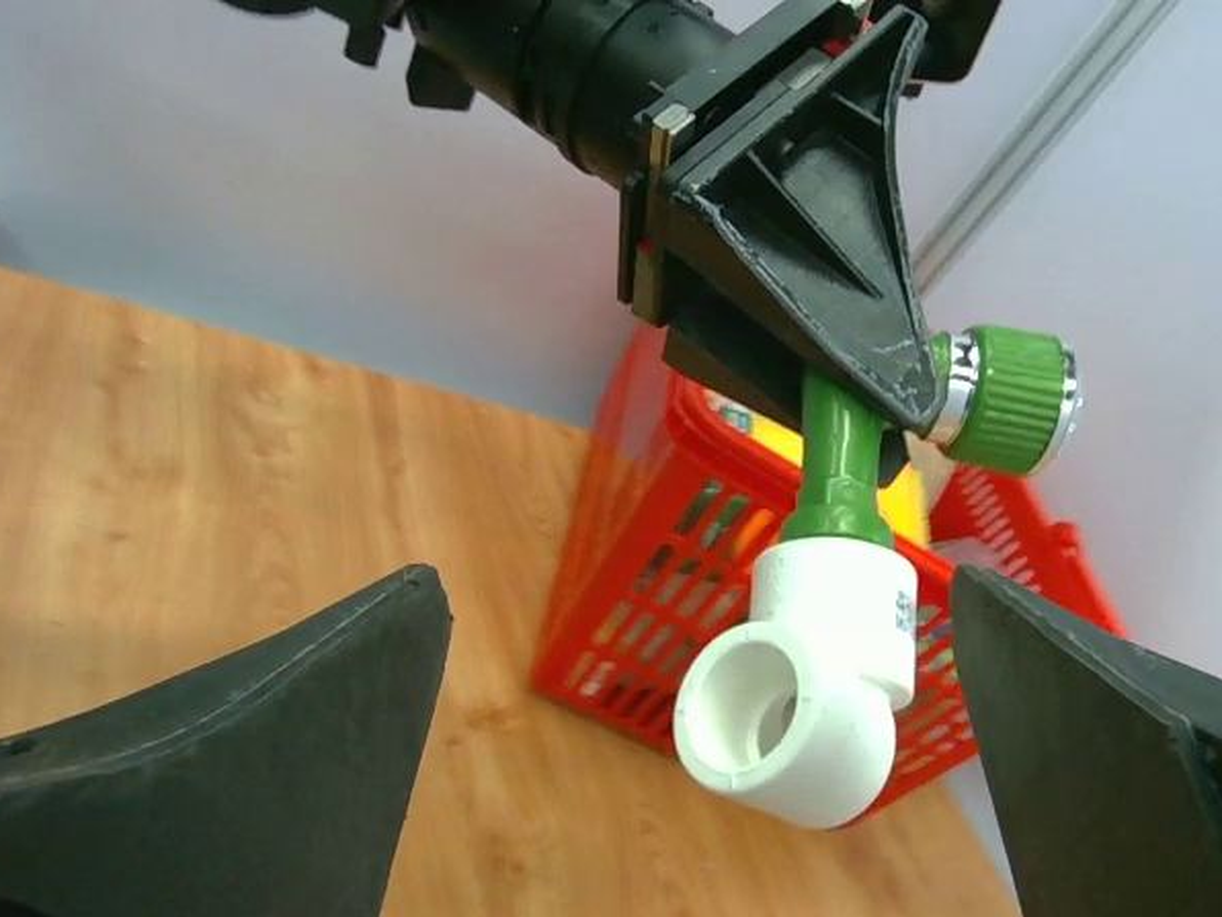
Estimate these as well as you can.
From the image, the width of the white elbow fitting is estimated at 0.043 m.
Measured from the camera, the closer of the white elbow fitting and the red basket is the white elbow fitting.
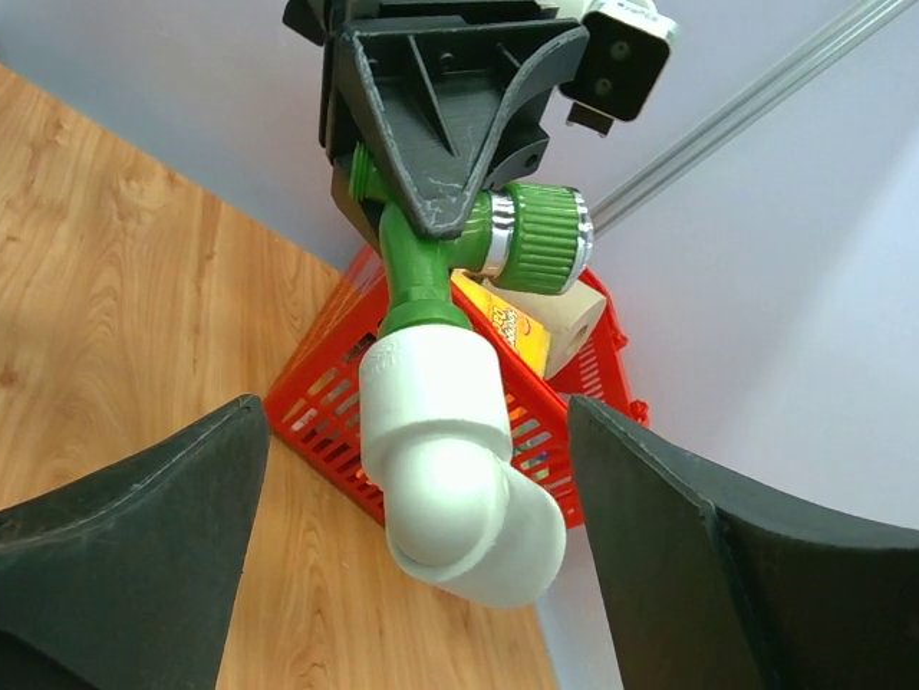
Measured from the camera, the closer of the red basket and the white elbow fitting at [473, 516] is the white elbow fitting.
